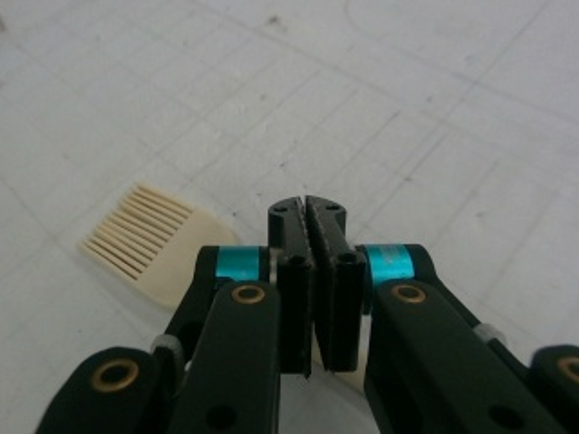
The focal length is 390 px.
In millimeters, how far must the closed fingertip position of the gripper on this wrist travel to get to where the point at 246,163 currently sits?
46

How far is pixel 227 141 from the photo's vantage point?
0.502 feet

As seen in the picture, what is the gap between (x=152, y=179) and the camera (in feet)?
0.474

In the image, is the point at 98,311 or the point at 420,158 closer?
the point at 98,311

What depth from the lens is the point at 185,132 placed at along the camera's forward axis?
0.156 m

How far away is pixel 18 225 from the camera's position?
0.447ft

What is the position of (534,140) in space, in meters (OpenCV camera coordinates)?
(0.087, -0.028, 0.147)

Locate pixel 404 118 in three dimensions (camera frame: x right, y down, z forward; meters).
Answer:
(0.044, -0.038, 0.155)

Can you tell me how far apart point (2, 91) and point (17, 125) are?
2.9 centimetres

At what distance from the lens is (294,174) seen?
0.143 m

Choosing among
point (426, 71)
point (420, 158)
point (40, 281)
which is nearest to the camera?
point (40, 281)

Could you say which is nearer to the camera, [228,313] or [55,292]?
[228,313]

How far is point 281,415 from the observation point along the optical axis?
0.102m

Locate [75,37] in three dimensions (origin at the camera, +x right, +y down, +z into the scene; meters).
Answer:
(-0.112, -0.094, 0.196)

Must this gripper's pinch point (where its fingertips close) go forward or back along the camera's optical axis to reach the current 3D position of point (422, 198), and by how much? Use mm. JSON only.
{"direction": "forward", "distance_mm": 23}

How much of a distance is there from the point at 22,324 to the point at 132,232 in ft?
0.144

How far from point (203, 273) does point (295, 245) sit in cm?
2.0

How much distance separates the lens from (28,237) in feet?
0.438

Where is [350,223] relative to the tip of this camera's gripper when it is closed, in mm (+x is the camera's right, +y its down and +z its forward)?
(19, -4, 19)

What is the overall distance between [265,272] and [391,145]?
89 mm

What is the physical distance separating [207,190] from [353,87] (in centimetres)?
7.6

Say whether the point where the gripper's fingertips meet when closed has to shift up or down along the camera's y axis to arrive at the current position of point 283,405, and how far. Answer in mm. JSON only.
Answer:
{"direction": "down", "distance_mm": 43}

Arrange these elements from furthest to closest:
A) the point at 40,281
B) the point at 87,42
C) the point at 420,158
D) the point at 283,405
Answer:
1. the point at 87,42
2. the point at 420,158
3. the point at 40,281
4. the point at 283,405

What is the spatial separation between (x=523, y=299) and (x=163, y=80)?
0.161 metres

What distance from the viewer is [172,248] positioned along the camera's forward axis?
0.128 metres

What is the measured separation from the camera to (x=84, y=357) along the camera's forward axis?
111mm

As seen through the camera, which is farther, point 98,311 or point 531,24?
point 531,24
